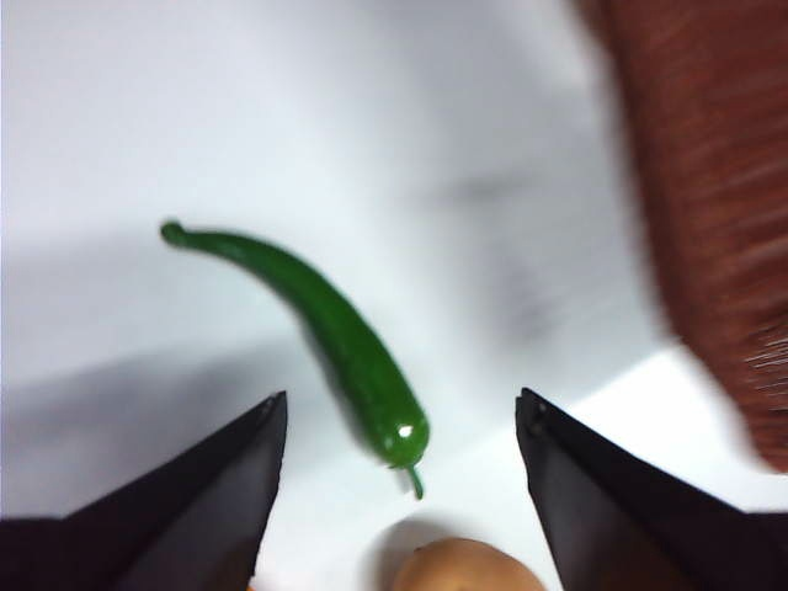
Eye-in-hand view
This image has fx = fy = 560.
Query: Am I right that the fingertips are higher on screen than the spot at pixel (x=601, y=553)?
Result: Yes.
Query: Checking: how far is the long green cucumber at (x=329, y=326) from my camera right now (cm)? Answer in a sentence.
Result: In this image, the depth of the long green cucumber at (x=329, y=326) is roughly 27.0 centimetres.
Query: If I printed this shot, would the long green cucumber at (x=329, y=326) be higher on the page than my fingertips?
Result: Yes.
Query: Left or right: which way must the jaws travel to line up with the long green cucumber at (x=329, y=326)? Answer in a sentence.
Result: Aligning the TCP with the long green cucumber at (x=329, y=326) requires a shift to the left.
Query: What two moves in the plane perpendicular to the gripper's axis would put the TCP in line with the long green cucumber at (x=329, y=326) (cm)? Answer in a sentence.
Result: The alignment correction needed for the long green cucumber at (x=329, y=326) in the gripper's frame is 3.7 centimetres left and 3.7 centimetres down.
